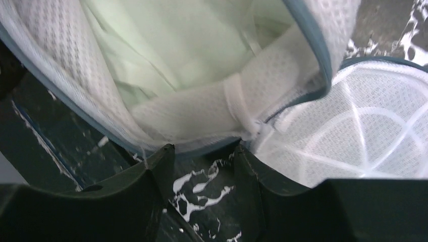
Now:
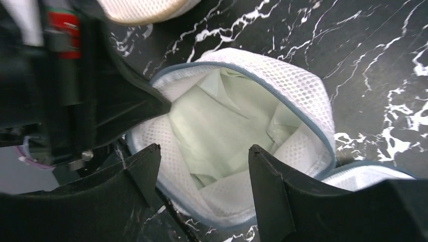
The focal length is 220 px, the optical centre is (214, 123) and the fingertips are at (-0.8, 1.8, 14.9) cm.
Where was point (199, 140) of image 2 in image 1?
[137, 31]
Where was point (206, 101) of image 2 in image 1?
out of view
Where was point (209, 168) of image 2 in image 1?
[149, 76]
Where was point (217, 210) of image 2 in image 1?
[155, 135]
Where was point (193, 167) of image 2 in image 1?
[124, 73]
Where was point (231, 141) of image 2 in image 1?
[186, 39]
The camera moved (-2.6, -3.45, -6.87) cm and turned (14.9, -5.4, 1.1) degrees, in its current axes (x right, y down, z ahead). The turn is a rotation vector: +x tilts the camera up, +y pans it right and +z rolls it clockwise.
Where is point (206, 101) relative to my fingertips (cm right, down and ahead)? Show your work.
Same point in image 1: out of view, so can't triangulate
Depth by eye ≈ 21.9 cm
Right of the camera = (x − centre x) × depth / focal length = (206 − 214) × 21.9 / 220 = -0.8 cm
Down from the camera = (y − centre y) × depth / focal length = (101 − 123) × 21.9 / 220 = -2.2 cm
Offset = (right, down, depth) − fingertips = (-0.8, -2.2, 21.9) − (-0.8, 1.8, 14.9) = (0.0, -4.0, 7.0) cm
Between the fingers? no
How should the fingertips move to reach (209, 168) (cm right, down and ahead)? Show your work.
Same point in image 1: (149, 76)
Lens distortion: small
Without the rotation = (149, 76) rotated by (-14.9, 5.4, -1.1) degrees = (172, 135)
Parallax in x = 172 − 209 = -37 px
Pixels from centre = 172 − 214 = -42 px
Depth = (focal length × move right − pixels from centre × move ahead) / parallax = (220 × (-2.6) − (-42) × (-6.87)) / (-37) = (-572 − 288.54) / (-37) = -860.54 / (-37) = 23.3 cm
Right of the camera = (x − centre x) × depth / focal length = (209 − 214) × 23.3 / 220 = -0.5 cm
Down from the camera = (y − centre y) × depth / focal length = (168 − 123) × 23.3 / 220 = 4.8 cm
Offset = (right, down, depth) − fingertips = (-0.5, 4.8, 23.3) − (-0.8, 1.8, 14.9) = (0.3, 3.0, 8.4) cm
Between the fingers? no
